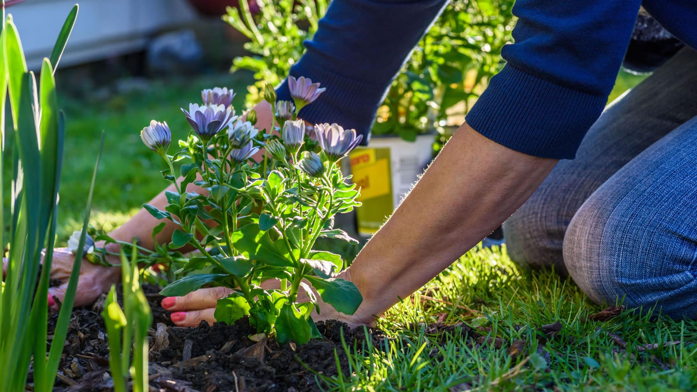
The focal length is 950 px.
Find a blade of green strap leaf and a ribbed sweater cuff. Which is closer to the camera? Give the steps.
Blade of green strap leaf: pixel (26, 220), depth: about 75.1 cm
Ribbed sweater cuff: pixel (534, 114), depth: about 90.9 cm
Comparison: 75.1 < 90.9
Answer: blade of green strap leaf
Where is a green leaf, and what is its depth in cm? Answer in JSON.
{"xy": [71, 282], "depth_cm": 76.3}
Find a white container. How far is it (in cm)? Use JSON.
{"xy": [386, 176], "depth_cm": 143.8}
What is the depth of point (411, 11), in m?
1.164
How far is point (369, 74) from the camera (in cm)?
118.2
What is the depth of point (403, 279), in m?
0.979
